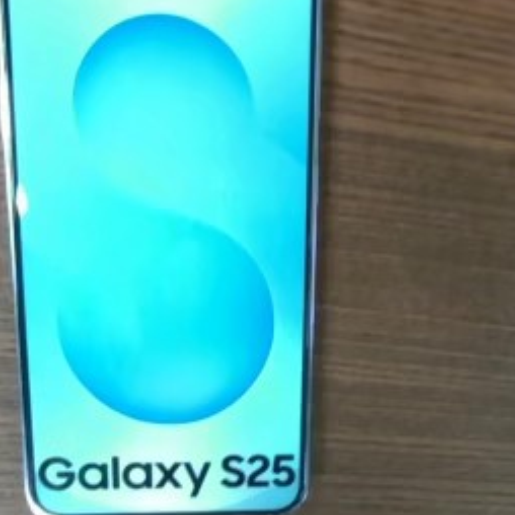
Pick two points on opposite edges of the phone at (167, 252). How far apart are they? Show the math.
Physical span ~ 7.1 cm
Edges: (13, 252), (313, 252)
Span in pixels = 313 - 13 = 300 px
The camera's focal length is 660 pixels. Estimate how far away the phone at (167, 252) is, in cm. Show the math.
Depth = focal length * physical span / span in pixels = 660 * 7.1 / 300 = 15.6 cm
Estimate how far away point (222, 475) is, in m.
0.170
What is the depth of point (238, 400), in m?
0.168
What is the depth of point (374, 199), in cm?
16.9
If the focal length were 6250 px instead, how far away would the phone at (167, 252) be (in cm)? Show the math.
Depth = focal length * physical span / span in pixels = 6250 * 7.1 / 300 = 147.9 cm
